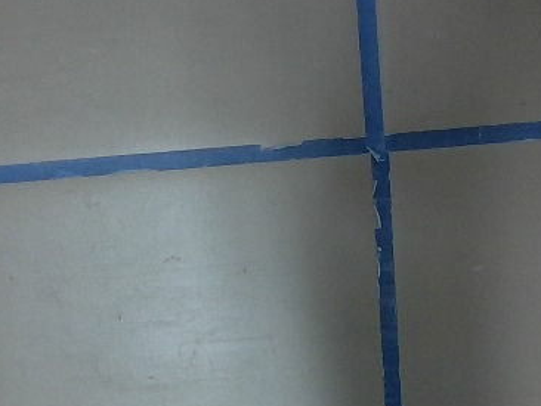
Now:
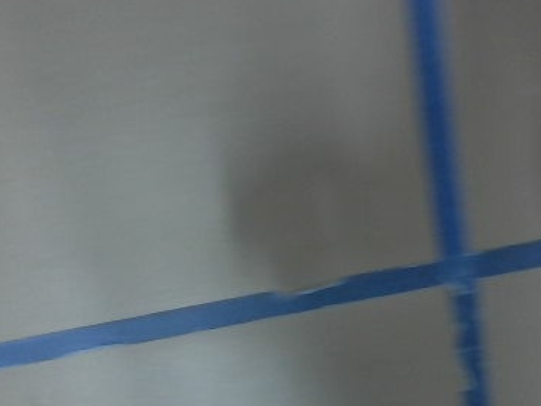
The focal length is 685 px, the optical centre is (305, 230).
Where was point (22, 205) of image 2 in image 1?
[100, 67]
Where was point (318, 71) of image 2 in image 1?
[302, 3]
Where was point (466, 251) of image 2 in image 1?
[382, 132]
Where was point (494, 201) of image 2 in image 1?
[403, 101]
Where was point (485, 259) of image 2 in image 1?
[394, 139]
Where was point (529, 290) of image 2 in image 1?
[421, 163]
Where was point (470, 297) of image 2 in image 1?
[383, 164]
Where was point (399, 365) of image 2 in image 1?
[333, 205]
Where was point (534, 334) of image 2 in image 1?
[421, 194]
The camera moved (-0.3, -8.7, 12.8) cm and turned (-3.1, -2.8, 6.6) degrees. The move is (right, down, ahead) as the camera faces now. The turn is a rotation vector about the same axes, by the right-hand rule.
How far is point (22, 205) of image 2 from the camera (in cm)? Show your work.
Match in image 1: (100, 67)
Lens distortion: small
Without the rotation = (100, 67) rotated by (3.1, 2.8, -6.6) degrees = (114, 53)
Parallax in y = 53 - 205 = -152 px
Pixels from centre = 53 - 230 = -177 px
Depth = (focal length × move down - pixels from centre × move ahead) / parallax = (685 × (-8.7) - (-177) × 12.8) / (-152) = (-5959.5 - (-2265.6)) / (-152) = -3693.9 / (-152) = 24.3 cm
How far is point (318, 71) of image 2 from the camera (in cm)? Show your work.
Match in image 1: (302, 3)
Lens distortion: small
Without the rotation = (302, 3) rotated by (3.1, 2.8, -6.6) degrees = (307, -39)
Parallax in y = -39 - 71 = -110 px
Pixels from centre = -39 - 230 = -269 px
Depth = (focal length × move down - pixels from centre × move ahead) / parallax = (685 × (-8.7) - (-269) × 12.8) / (-110) = (-5959.5 - (-3443.2)) / (-110) = -2516.3 / (-110) = 22.9 cm
